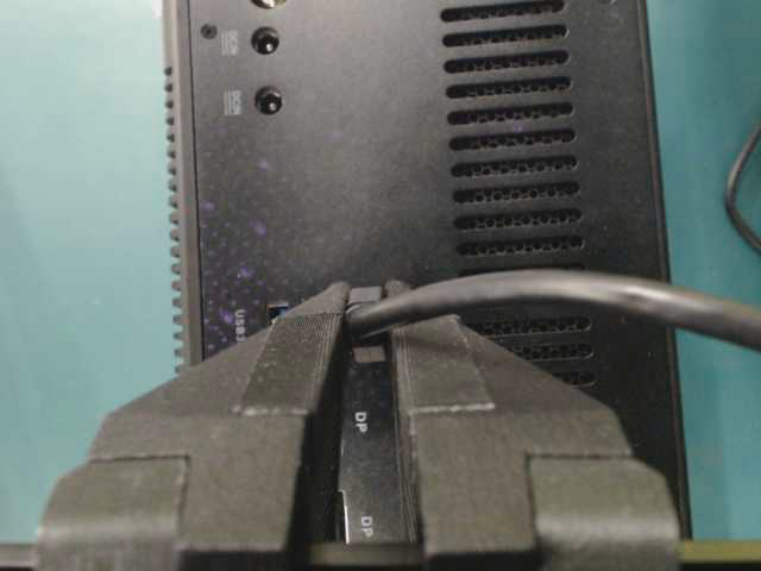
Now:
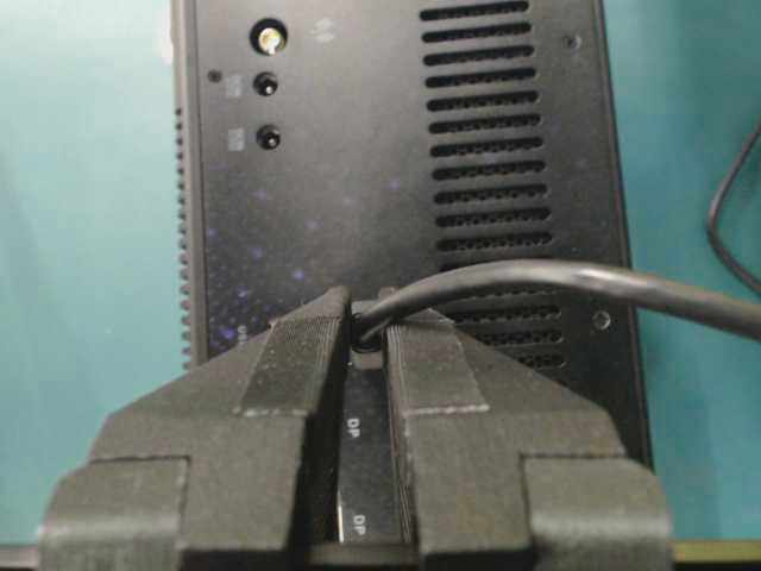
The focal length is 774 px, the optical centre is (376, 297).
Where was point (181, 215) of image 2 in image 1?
[172, 187]
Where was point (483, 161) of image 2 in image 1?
[505, 128]
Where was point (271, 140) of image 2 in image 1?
[272, 104]
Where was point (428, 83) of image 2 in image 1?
[446, 42]
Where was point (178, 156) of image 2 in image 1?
[169, 121]
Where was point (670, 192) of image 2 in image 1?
[687, 160]
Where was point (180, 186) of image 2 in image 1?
[170, 154]
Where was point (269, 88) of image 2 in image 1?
[269, 45]
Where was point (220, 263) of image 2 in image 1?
[215, 240]
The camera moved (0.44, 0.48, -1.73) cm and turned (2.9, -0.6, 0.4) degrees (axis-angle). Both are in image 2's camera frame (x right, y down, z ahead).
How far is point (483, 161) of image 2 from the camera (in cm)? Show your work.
Match in image 1: (505, 128)
Lens distortion: small
With the camera's turn undone = (505, 128) rotated by (-2.9, 0.6, -0.4) degrees = (511, 167)
Parallax in x = 511 - 483 = 28 px
Pixels from centre = 511 - 376 = 135 px
Depth = (focal length * move right - pixels from centre * move ahead) / parallax = (774 * 0.44 - 135 * (-1.73)) / 28 = (340.56 - (-233.55)) / 28 = 574.11 / 28 = 20.5 cm
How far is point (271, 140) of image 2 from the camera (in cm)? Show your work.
Match in image 1: (272, 104)
Lens distortion: small
With the camera's turn undone = (272, 104) rotated by (-2.9, 0.6, -0.4) degrees = (280, 146)
Parallax in x = 280 - 271 = 9 px, too small to triangulate
Depth ~ 20.6 cm
